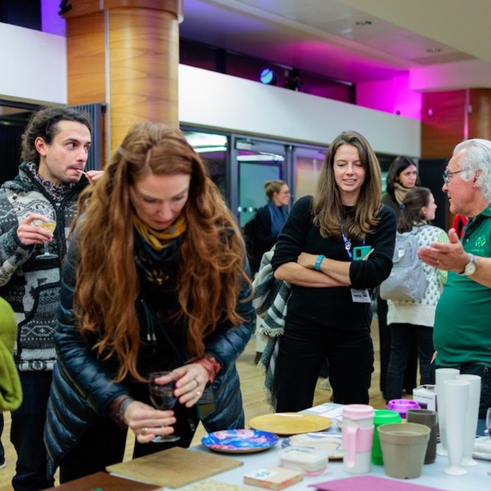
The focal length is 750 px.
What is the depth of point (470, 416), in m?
1.690
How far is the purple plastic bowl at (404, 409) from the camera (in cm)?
191.6
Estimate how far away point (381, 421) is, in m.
1.754
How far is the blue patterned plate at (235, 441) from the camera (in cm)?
182.2
